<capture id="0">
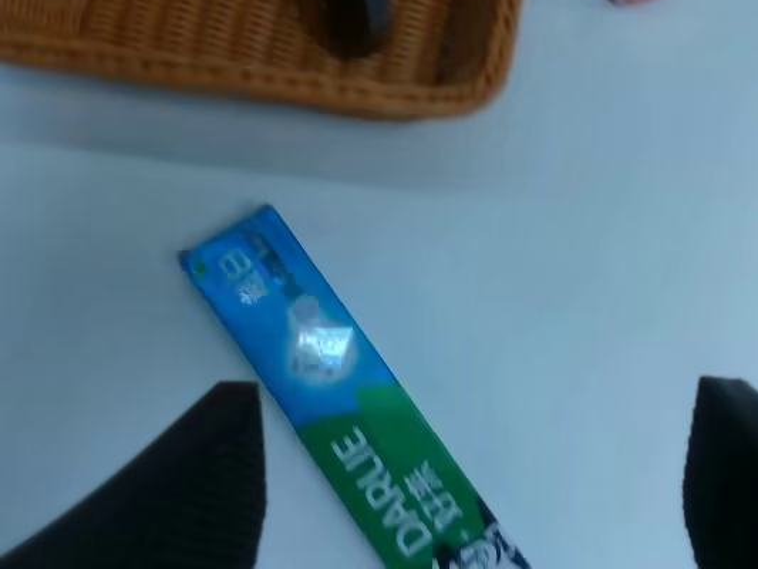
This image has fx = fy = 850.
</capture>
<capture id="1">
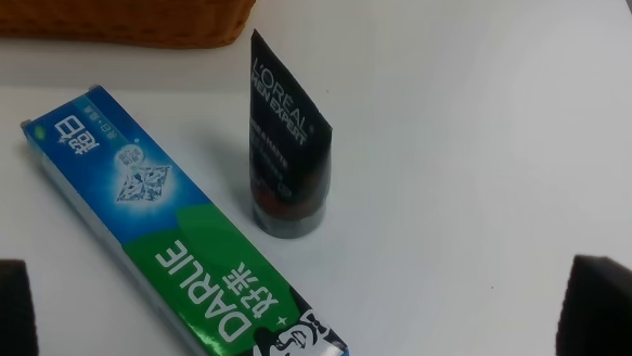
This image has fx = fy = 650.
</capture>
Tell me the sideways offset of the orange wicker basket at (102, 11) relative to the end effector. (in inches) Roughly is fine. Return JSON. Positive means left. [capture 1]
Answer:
{"left_in": 5}
